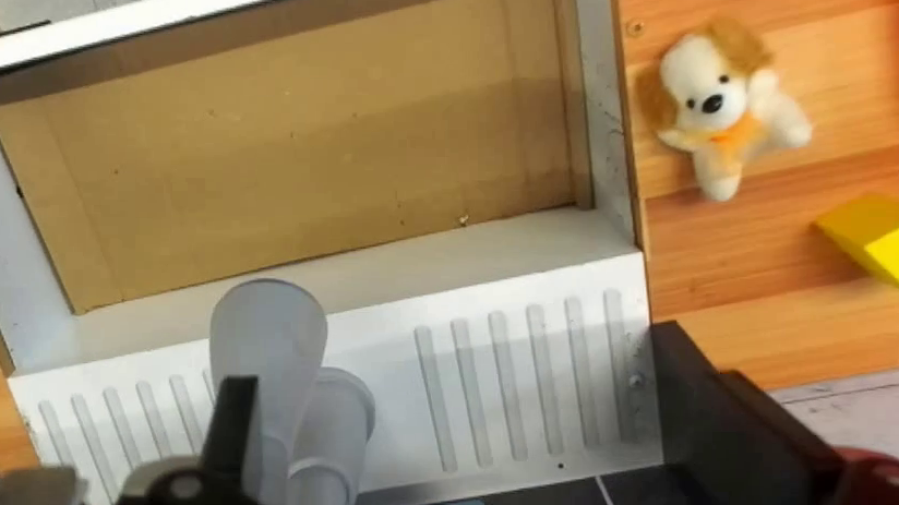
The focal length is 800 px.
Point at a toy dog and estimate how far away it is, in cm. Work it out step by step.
Location: (720, 112)
Edge pixels: (677, 42), (756, 154)
Apparent size = sqrt((756 - 677)^2 + (154 - 42)^2) = 137 px
True size: about 5.4 cm
Depth = focal length * true size / apparent size = 800 * 5.4 / 137 = 31.5 cm
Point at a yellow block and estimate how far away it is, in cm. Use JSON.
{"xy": [895, 238], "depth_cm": 31.5}
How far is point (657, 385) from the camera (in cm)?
38.8
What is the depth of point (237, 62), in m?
0.433
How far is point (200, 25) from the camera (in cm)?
42.3
